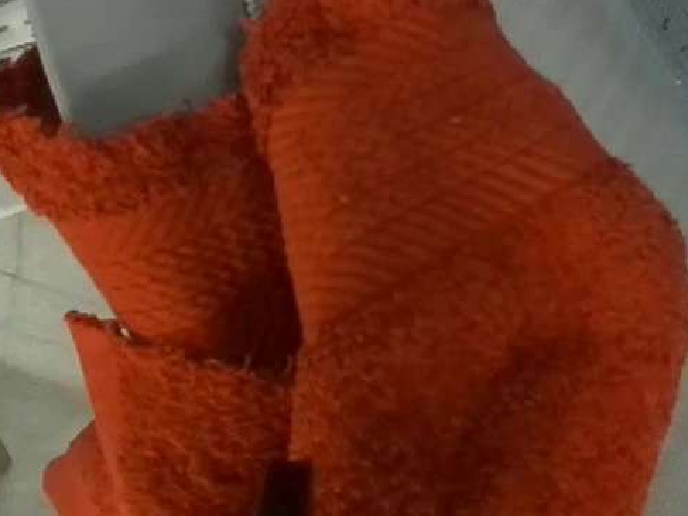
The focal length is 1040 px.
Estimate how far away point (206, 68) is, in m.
0.235
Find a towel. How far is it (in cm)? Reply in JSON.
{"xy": [482, 378], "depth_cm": 23.2}
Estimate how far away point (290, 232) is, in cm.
22.8
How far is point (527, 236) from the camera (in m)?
0.236
